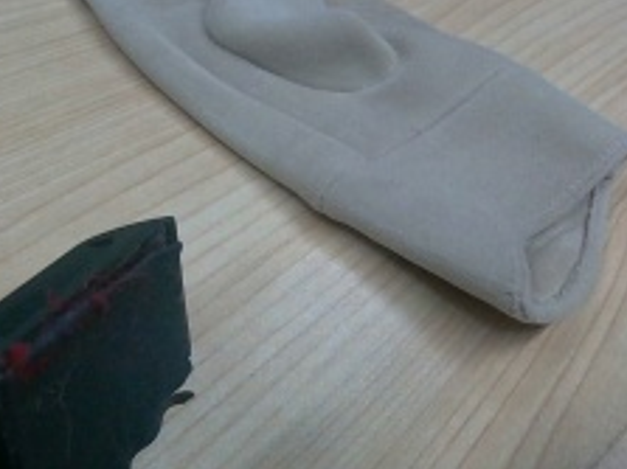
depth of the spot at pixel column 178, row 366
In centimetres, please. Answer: Its depth is about 8.7 centimeters.
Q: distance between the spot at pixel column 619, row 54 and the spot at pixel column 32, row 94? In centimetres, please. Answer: I'd say 19.7 centimeters.
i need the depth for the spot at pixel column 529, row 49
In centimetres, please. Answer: Depth: 21.3 centimeters.
